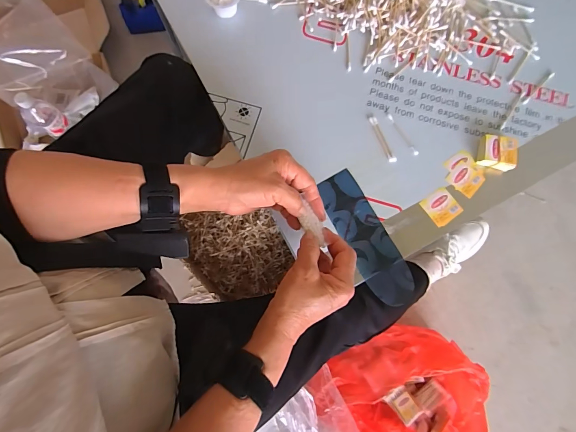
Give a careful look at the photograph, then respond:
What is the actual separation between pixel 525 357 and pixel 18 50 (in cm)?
156.0

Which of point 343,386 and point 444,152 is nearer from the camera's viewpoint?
point 444,152

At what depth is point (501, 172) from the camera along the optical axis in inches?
18.34

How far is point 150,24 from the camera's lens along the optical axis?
0.958 m

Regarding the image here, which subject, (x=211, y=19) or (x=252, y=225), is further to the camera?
(x=252, y=225)

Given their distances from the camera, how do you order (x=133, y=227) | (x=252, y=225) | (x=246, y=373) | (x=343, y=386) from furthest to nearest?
(x=252, y=225) → (x=343, y=386) → (x=133, y=227) → (x=246, y=373)

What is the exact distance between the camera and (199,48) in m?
0.537

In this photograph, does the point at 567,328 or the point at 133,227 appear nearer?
the point at 133,227

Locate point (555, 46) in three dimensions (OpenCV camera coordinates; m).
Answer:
(0.414, -0.262, 0.499)

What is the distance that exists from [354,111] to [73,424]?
464 mm

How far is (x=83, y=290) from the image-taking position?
0.276 m

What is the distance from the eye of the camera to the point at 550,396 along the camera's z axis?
0.824 metres

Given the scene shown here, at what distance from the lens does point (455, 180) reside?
45.9 cm

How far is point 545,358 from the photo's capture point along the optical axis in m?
0.846

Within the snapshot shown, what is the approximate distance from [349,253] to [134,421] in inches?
9.81

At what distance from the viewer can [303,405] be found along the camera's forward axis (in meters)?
0.617

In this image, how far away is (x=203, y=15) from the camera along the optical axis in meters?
0.523

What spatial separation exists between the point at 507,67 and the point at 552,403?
0.848 m

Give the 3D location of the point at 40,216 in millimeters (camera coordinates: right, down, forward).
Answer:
(-207, 0, 268)

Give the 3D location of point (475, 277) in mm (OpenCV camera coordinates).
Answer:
(514, 169, 882)

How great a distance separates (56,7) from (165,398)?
4.195 ft

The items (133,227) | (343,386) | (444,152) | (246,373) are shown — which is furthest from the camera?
(343,386)

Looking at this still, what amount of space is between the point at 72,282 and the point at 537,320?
1070 millimetres
